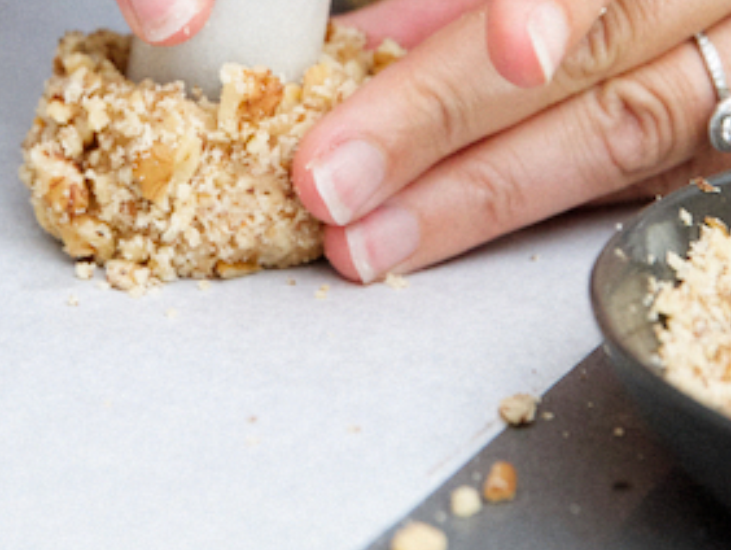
**Question:** Say the depth of the indented cookie dough at (180, 162). Roughly is fine.
**Answer:** Approximately 16 inches

